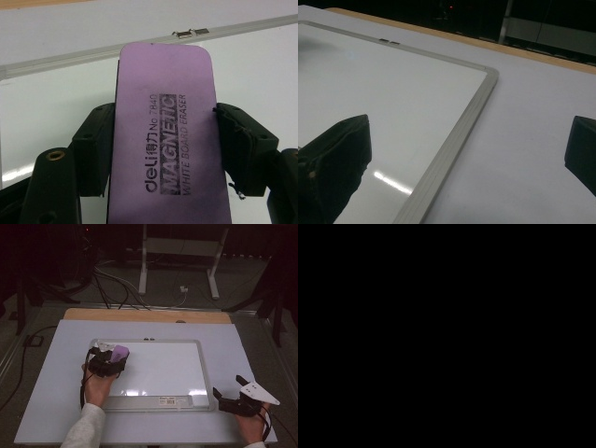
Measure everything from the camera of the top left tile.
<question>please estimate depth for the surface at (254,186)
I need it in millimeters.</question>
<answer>Roughly 70 millimeters from the viewpoint.</answer>
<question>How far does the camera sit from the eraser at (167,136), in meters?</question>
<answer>Roughly 0.085 meters from the viewpoint.</answer>
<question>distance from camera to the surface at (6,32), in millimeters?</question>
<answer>Looks like 235 millimeters.</answer>
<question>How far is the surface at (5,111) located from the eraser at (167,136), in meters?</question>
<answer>Close to 0.165 meters.</answer>
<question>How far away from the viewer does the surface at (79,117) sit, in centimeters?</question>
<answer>18.3 centimeters from the camera.</answer>
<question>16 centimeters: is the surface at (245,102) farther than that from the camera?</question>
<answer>Yes</answer>
